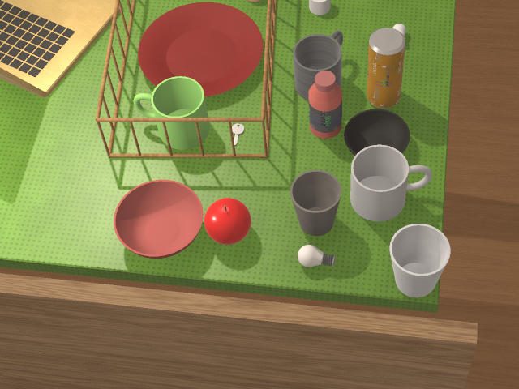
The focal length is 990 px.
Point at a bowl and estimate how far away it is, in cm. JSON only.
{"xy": [376, 130], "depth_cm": 151.2}
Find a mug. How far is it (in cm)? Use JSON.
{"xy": [177, 104], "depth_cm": 154.7}
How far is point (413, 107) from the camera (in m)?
1.537
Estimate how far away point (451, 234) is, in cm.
249.0
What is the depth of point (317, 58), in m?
1.576
